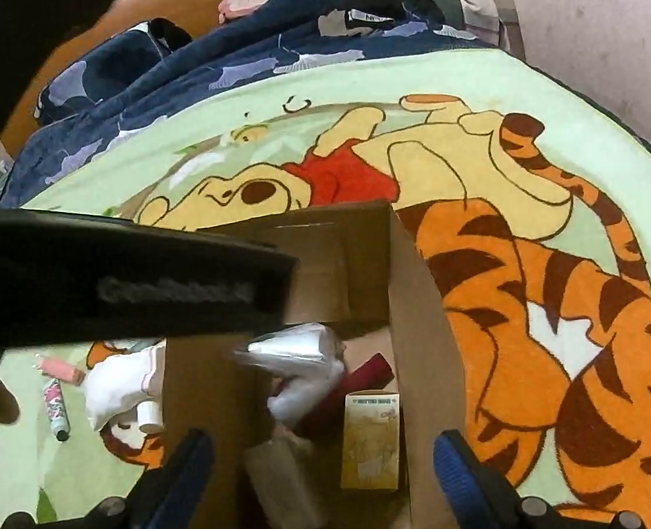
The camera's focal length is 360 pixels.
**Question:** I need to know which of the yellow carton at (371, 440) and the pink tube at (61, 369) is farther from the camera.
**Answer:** Probably the pink tube.

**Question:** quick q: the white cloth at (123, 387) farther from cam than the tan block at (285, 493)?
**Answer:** Yes.

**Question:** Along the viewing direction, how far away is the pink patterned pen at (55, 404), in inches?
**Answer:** Around 14.1 inches.

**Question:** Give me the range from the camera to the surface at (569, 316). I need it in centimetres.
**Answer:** About 33.9 centimetres.

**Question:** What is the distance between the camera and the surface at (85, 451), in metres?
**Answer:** 0.325 metres or so.

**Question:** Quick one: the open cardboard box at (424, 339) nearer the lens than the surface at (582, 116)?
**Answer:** Yes.

